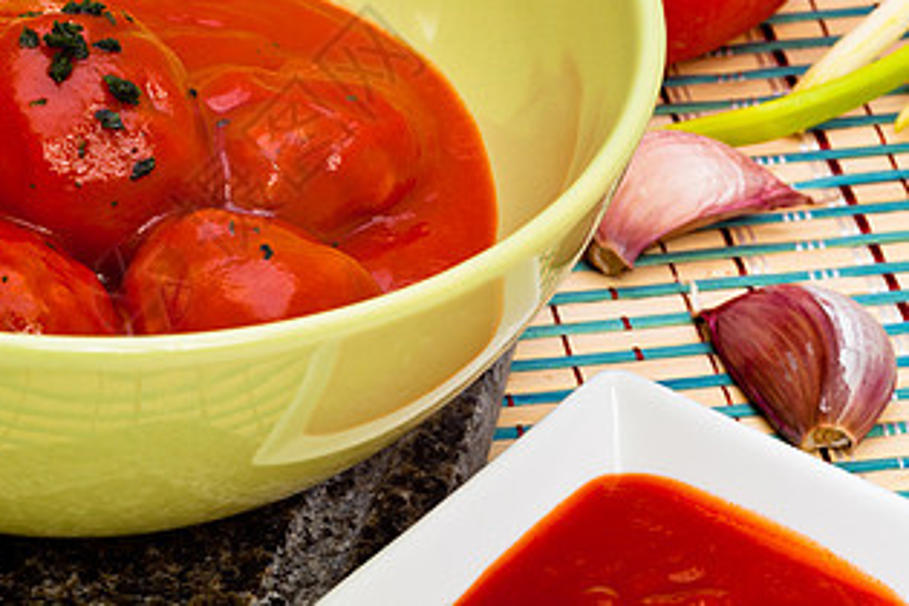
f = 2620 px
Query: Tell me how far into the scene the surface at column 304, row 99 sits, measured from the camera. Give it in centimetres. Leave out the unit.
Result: 34.7
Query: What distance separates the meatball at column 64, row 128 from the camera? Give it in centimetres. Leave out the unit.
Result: 32.1
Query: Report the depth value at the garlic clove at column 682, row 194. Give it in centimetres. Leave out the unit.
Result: 42.0
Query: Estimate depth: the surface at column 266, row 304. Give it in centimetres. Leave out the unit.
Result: 31.0
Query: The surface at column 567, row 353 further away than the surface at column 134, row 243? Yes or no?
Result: yes
